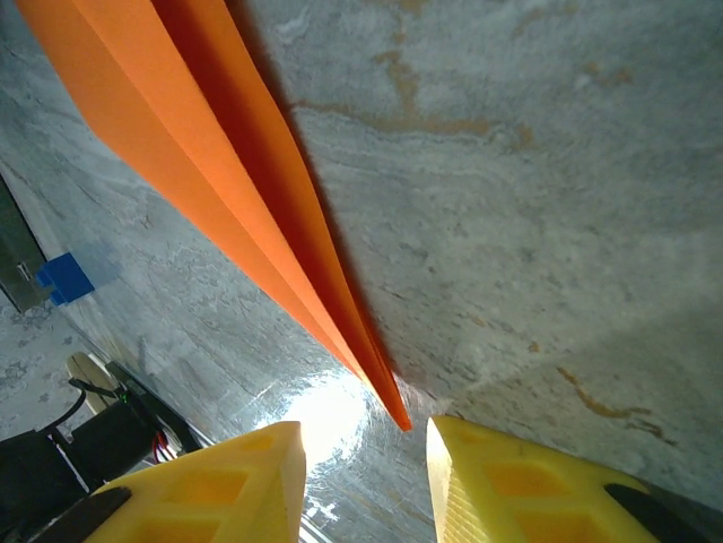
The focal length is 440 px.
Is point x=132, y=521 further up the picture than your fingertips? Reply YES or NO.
NO

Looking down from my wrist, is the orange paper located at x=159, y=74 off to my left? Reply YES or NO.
YES

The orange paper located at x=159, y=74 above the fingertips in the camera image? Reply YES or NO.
YES

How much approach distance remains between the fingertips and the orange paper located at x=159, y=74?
roughly 3.3 centimeters

